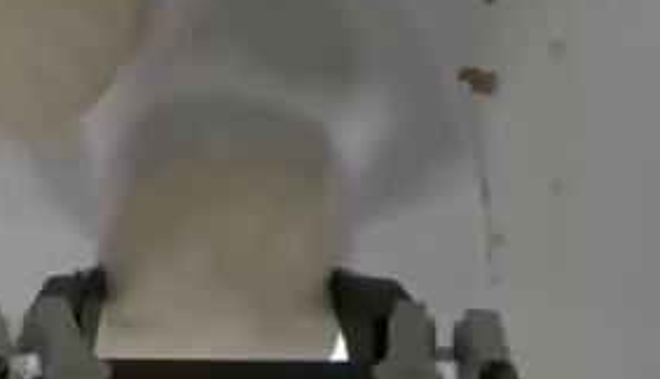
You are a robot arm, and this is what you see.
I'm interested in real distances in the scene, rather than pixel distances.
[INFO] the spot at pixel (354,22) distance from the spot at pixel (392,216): 6 cm
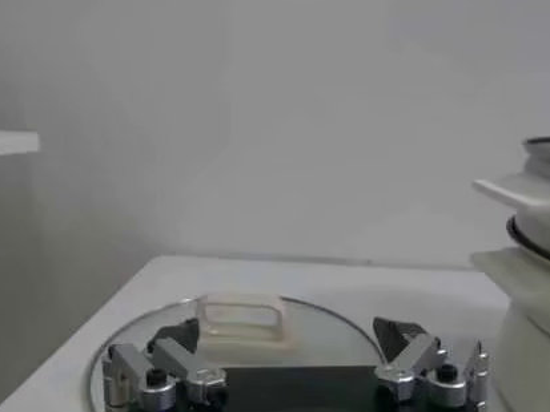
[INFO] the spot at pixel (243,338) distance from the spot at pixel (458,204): 41 cm
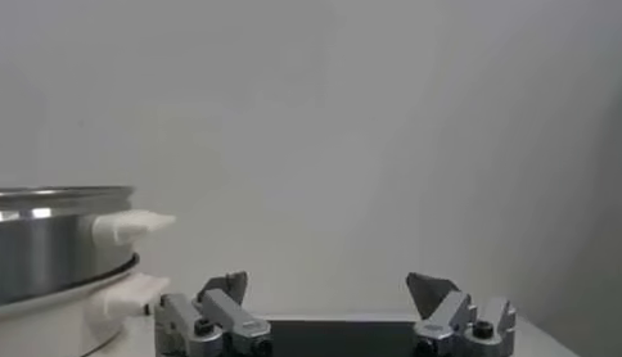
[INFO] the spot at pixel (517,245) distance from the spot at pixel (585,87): 28 cm
